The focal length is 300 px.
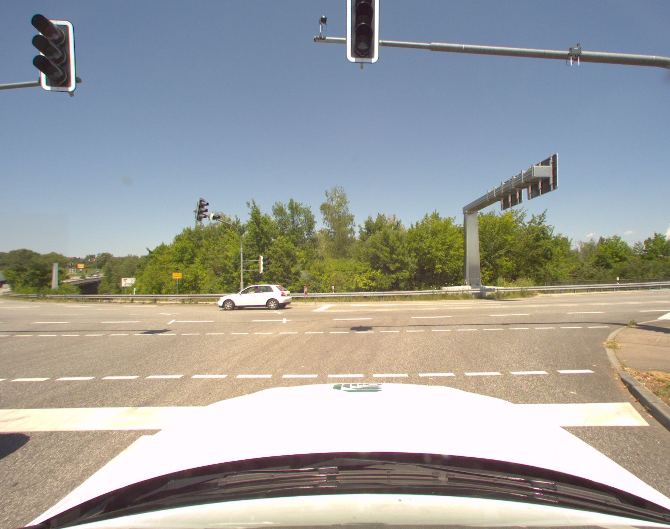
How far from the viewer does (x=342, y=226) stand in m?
37.6

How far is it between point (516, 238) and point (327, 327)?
30501 mm

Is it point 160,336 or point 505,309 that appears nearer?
point 160,336

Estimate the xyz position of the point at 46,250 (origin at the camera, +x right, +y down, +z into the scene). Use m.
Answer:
(-34.03, -1.61, 37.98)

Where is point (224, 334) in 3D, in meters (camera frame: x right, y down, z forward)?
(-3.00, 1.90, 8.45)

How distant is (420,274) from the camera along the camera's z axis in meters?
29.2

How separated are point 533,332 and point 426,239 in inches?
737

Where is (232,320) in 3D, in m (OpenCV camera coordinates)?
(-3.83, 2.10, 11.63)

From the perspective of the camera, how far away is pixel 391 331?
8009 millimetres

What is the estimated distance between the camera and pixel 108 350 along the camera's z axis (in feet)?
22.2

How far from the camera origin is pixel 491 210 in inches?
1443

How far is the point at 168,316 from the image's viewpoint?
47.4 ft

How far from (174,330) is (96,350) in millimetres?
2660

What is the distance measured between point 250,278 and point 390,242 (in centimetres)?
1447

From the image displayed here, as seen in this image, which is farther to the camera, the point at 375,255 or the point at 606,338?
the point at 375,255

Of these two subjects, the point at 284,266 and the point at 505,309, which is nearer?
the point at 505,309

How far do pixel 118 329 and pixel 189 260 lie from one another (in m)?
33.2

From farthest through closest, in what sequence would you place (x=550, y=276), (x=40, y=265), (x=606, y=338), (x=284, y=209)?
(x=40, y=265) > (x=284, y=209) > (x=550, y=276) > (x=606, y=338)

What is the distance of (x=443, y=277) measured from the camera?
28.9 m

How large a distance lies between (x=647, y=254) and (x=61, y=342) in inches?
4317

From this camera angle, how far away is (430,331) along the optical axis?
7.77m

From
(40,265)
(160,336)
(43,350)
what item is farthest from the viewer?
(40,265)

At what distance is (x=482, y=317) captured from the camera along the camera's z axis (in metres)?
10.2
